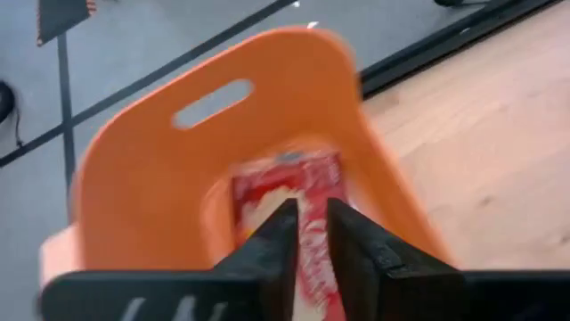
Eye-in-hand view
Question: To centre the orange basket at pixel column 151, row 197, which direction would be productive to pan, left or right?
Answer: left

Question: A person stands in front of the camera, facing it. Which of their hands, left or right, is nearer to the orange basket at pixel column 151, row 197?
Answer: right

